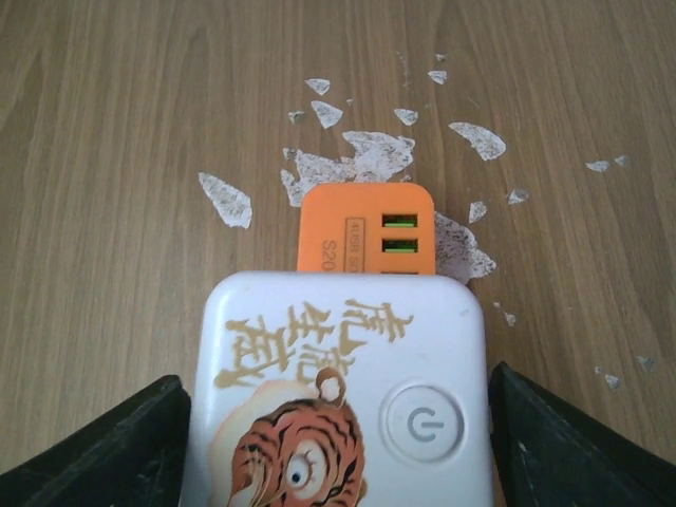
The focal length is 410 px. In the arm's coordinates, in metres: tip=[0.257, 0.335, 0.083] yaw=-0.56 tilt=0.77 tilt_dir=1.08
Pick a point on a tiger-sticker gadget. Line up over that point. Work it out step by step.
Tiger-sticker gadget: at (287, 449)
Going straight down, the gripper lands at: (341, 397)
Offset right in the picture ≈ -0.009 m
Offset up in the picture ≈ -0.009 m
Picture right, in the arm's axes = (cos(yaw), sin(yaw)) = (cos(-0.56), sin(-0.56)) = (0.847, -0.531)
Picture up, in the arm's axes = (-sin(yaw), cos(yaw)) = (0.531, 0.847)
Move = offset right · picture right + offset up · picture up = -0.009 · (0.847, -0.531) + (-0.009) · (0.531, 0.847) = (-0.012, -0.003) m
New position = tip + move = (0.257, 0.335) + (-0.012, -0.003) = (0.245, 0.332) m
Distance to move = √((-0.012)² + (-0.003)²) = 0.012 m
Lined up before the move (within 0.02 m)? 0.012 < 0.02, so yes
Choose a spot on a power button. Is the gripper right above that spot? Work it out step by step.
Power button: at (424, 419)
Going straight down, the gripper lands at: (341, 397)
Offset right in the picture ≈ 0.016 m
Offset up in the picture ≈ -0.004 m
Picture right, in the arm's axes = (cos(yaw), sin(yaw)) = (cos(-0.56), sin(-0.56)) = (0.847, -0.531)
Picture up, in the arm's axes = (-sin(yaw), cos(yaw)) = (0.531, 0.847)
Move = offset right · picture right + offset up · picture up = 0.016 · (0.847, -0.531) + (-0.004) · (0.531, 0.847) = (0.011, -0.012) m
New position = tip + move = (0.257, 0.335) + (0.011, -0.012) = (0.268, 0.323) m
Distance to move = √(0.011² + (-0.012)²) = 0.016 m
Lined up (within 0.02 m)? 0.016 < 0.02, so yes
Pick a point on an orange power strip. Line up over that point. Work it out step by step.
Orange power strip: at (360, 227)
Going straight down, the gripper lands at: (341, 397)
Offset right in the picture ≈ 0.005 m
Offset up in the picture ≈ 0.056 m
Picture right, in the arm's axes = (cos(yaw), sin(yaw)) = (cos(-0.56), sin(-0.56)) = (0.847, -0.531)
Picture up, in the arm's axes = (-sin(yaw), cos(yaw)) = (0.531, 0.847)
Move = offset right · picture right + offset up · picture up = 0.005 · (0.847, -0.531) + 0.056 · (0.531, 0.847) = (0.034, 0.045) m
New position = tip + move = (0.257, 0.335) + (0.034, 0.045) = (0.291, 0.380) m
Distance to move = √(0.034² + 0.045²) = 0.056 m
Lined up before the move (within 0.02 m)? 0.056 ≥ 0.02, so no
